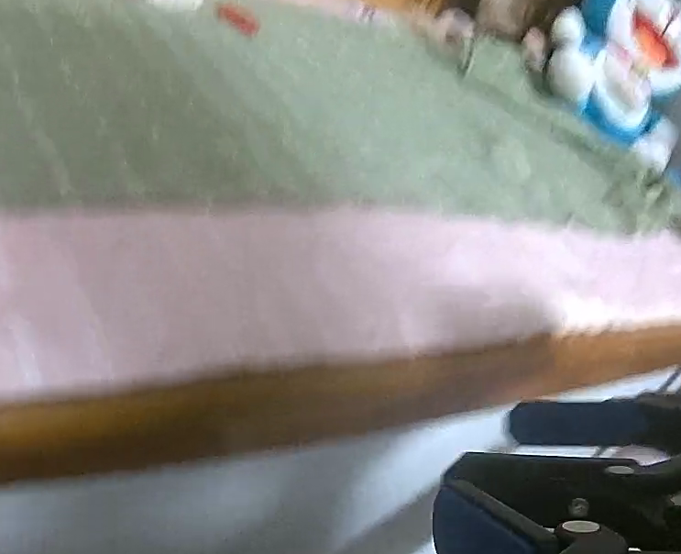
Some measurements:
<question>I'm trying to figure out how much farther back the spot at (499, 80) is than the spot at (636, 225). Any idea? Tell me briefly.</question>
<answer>Close to 151 mm.</answer>
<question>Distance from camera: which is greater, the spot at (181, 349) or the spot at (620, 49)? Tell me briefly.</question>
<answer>It's the spot at (620, 49).</answer>
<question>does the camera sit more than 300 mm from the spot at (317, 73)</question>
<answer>yes</answer>
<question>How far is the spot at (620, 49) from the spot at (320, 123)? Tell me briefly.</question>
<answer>They're about 519 mm apart.</answer>
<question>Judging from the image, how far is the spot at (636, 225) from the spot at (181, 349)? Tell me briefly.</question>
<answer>491 mm</answer>
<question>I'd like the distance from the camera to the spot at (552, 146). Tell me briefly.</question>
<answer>Roughly 658 mm from the viewpoint.</answer>
